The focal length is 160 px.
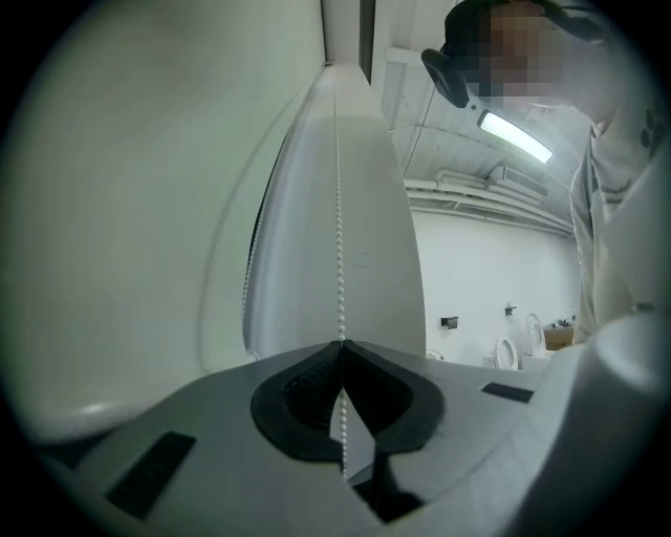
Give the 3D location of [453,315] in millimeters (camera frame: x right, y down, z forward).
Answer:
(1336, 560, 1544)

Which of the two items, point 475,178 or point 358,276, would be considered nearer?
point 358,276

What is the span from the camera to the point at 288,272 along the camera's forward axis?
200 mm

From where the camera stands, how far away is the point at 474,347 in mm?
1405

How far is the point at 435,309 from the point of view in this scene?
1.574 m

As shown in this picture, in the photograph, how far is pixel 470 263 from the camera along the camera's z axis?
1.732m

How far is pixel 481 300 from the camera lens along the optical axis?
1.572 m

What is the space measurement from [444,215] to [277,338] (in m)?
2.507

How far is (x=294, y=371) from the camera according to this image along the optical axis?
66 millimetres

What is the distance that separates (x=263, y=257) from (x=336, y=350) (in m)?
0.157

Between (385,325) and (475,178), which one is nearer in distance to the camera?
(385,325)

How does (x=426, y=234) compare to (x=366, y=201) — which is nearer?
(x=366, y=201)

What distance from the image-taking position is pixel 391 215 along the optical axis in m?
0.208

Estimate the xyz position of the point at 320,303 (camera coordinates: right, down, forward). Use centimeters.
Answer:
(-2.0, 4.4, 18.6)

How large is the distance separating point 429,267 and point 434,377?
197.4cm

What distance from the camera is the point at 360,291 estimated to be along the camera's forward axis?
184mm

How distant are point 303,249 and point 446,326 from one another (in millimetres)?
1935

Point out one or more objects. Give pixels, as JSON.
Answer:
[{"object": "white beaded plastic pull chain", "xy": [339, 209]}]
